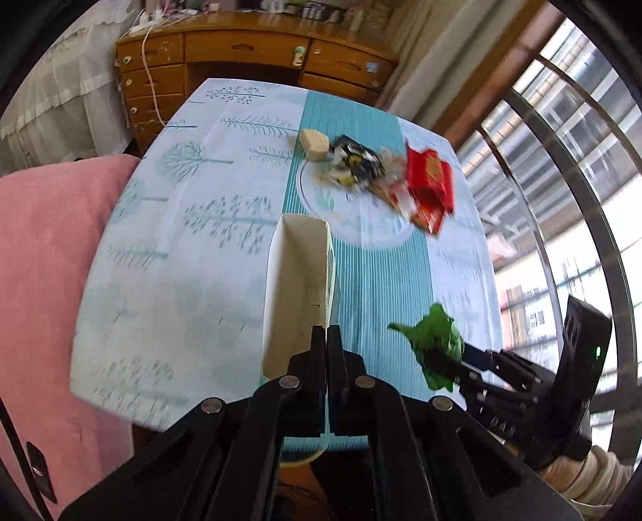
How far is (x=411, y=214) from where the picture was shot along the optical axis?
1.200ft

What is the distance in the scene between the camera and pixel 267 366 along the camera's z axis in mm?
131

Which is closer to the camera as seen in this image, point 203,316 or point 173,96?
point 203,316

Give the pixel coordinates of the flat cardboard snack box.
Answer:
[297, 289]

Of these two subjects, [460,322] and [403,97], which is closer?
[460,322]

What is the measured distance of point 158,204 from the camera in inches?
10.60

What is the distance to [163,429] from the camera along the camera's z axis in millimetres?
179

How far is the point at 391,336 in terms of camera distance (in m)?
0.291

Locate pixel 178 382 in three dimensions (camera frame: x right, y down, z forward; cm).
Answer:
(-14.6, 11.5, 20.5)

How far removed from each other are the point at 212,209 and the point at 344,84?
0.851 metres

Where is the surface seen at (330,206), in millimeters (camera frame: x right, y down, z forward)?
(15, -90, 339)

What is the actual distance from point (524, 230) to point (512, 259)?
87mm

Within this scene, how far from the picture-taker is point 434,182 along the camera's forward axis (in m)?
0.327

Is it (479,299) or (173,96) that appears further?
(173,96)

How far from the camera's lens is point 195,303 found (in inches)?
9.53

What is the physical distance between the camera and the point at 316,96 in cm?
45.5

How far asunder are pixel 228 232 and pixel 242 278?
6.3cm

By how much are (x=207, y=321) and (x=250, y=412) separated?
203mm
